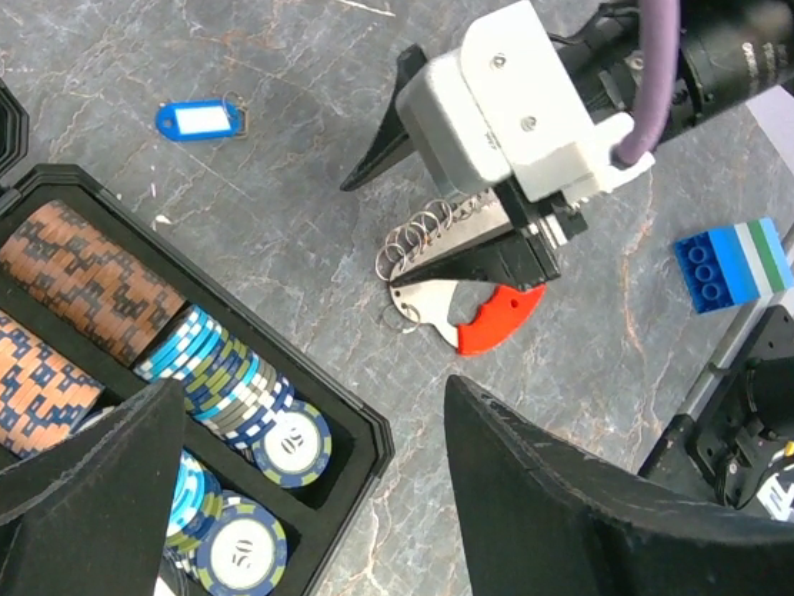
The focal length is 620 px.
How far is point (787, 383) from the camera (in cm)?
47.0
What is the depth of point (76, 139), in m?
0.33
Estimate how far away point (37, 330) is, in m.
0.24
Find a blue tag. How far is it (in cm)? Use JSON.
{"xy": [202, 119], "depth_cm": 35.4}
